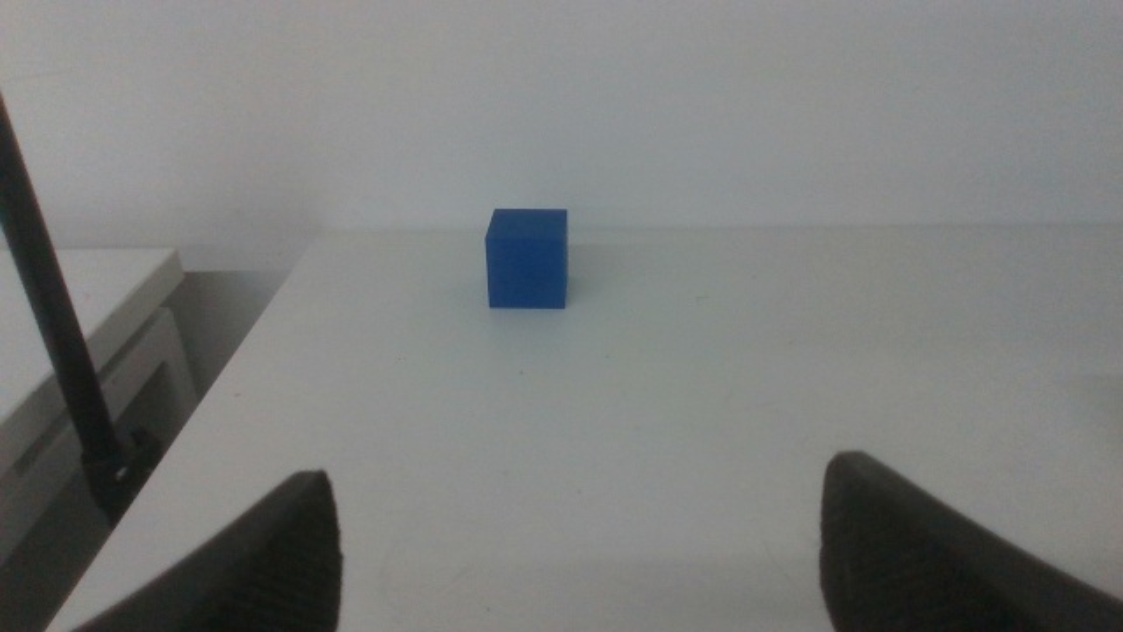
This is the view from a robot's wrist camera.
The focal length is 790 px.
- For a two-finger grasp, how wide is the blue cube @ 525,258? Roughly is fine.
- Close to 5 cm.
